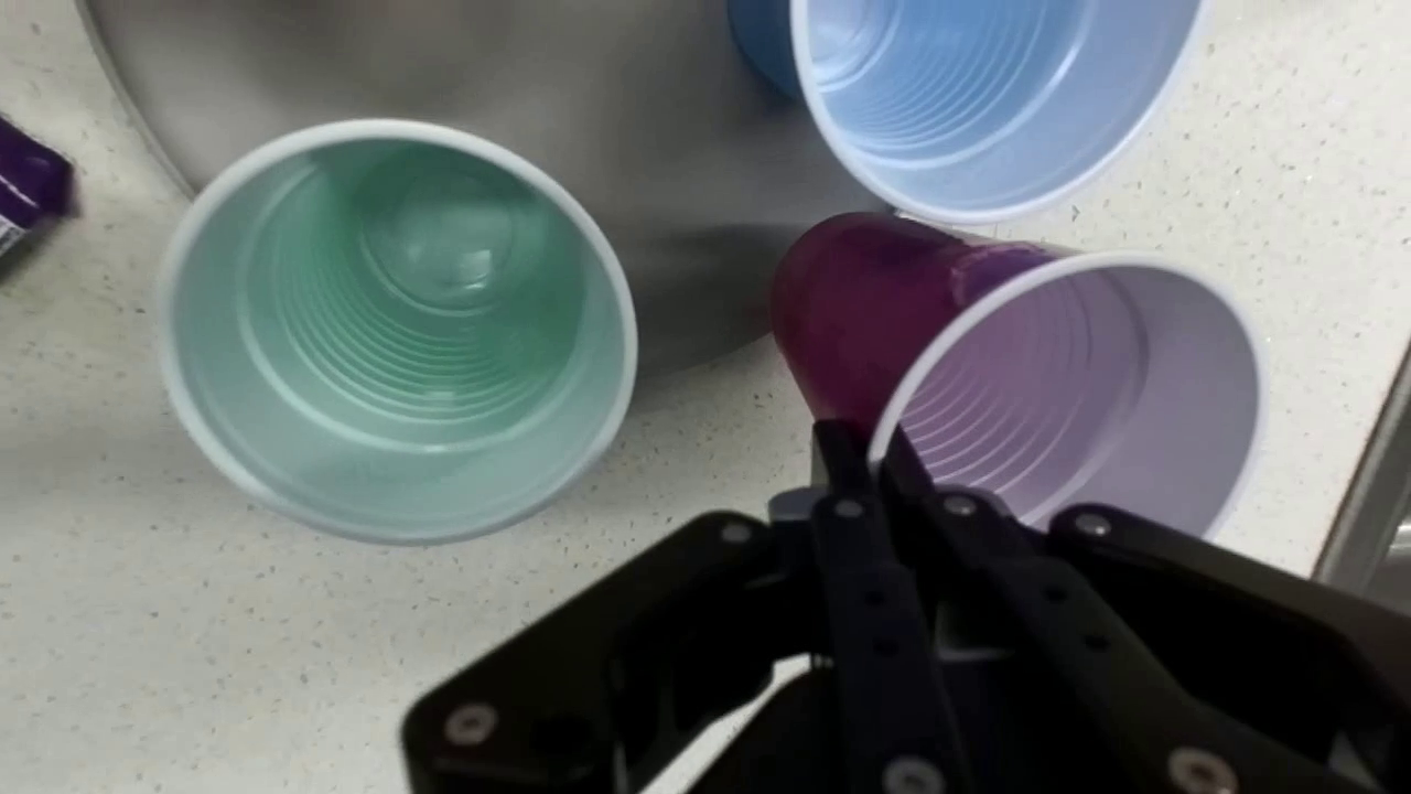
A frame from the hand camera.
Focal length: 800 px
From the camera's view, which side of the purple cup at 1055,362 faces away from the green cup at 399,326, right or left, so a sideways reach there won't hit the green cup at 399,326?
Right.
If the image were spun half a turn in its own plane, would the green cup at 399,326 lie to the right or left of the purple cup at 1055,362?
Right.
